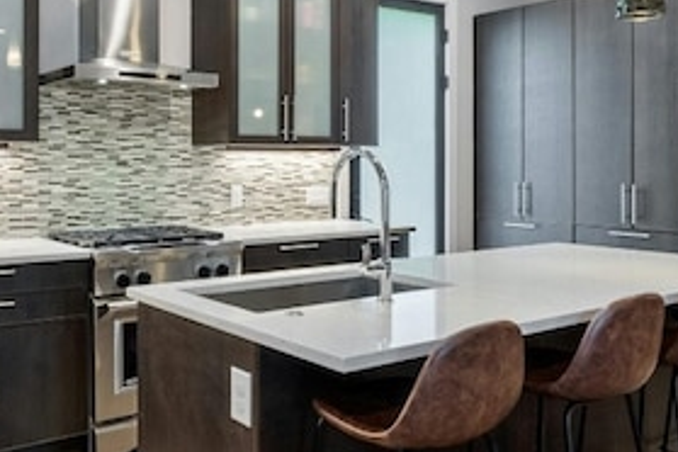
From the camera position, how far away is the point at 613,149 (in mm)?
5251

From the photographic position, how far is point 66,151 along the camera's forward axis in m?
3.82

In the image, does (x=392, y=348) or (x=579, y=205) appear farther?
(x=579, y=205)

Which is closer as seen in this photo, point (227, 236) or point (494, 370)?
point (494, 370)

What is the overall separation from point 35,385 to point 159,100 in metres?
1.78

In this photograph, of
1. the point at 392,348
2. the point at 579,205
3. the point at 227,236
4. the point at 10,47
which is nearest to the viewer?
the point at 392,348

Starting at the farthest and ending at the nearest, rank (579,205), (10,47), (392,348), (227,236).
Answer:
(579,205) → (227,236) → (10,47) → (392,348)

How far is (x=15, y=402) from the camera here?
3.10 m

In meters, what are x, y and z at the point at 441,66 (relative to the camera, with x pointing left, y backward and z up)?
(-0.75, -5.95, 1.23)

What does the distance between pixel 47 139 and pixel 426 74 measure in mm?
3137

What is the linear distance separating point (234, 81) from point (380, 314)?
8.05ft

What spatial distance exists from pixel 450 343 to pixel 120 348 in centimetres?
211

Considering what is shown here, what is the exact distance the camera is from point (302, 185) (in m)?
4.99

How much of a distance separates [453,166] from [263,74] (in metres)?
2.20

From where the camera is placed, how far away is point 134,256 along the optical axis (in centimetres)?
337

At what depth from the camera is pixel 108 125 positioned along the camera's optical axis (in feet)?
13.1

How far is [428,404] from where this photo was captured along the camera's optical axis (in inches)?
66.0

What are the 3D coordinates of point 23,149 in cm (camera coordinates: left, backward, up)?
(162, -366, 39)

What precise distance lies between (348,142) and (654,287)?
8.09 feet

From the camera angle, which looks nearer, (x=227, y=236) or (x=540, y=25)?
(x=227, y=236)

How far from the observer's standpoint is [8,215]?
11.9 feet

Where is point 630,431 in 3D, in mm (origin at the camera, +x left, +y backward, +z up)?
(-1033, -2967, -741)

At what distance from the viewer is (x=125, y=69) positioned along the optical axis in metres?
3.53
